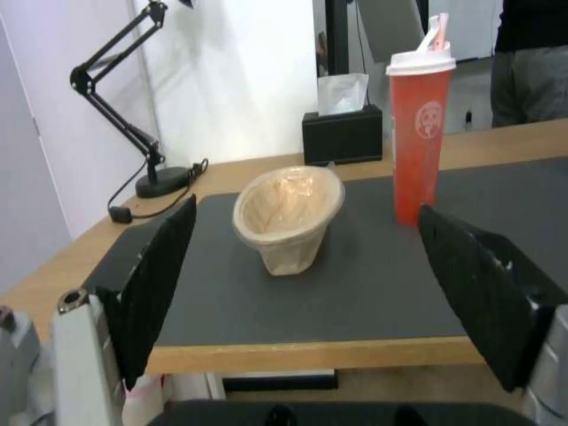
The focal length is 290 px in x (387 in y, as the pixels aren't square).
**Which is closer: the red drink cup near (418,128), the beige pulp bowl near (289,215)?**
red drink cup

